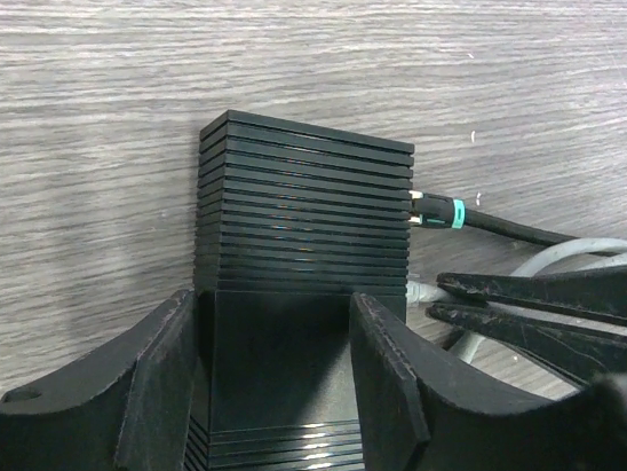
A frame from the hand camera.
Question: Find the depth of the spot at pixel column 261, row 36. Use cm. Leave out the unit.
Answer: 17.3

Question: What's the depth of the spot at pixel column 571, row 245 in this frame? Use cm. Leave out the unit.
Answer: 23.2

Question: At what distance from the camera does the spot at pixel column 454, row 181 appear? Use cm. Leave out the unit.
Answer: 21.1

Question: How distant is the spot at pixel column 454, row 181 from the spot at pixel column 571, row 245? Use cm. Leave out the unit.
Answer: 6.8

